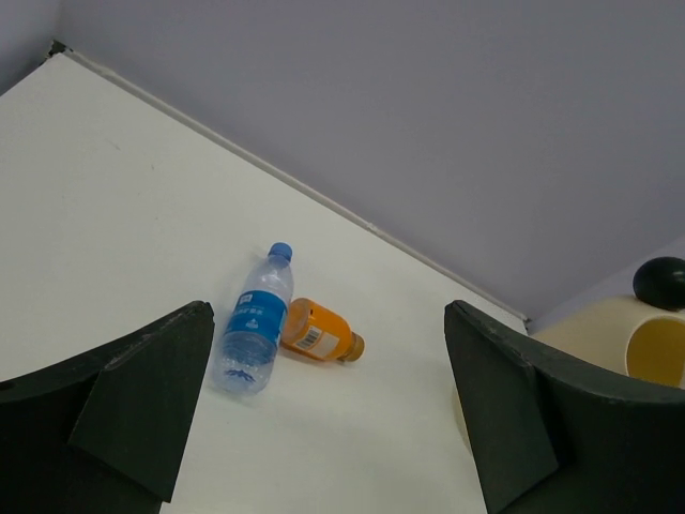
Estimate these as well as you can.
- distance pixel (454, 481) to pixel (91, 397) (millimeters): 618
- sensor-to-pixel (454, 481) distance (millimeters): 590
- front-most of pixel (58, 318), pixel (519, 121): pixel (58, 318)
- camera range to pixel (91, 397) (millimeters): 80
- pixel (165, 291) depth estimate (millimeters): 485
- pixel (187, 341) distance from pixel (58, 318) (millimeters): 352
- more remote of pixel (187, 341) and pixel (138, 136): pixel (138, 136)
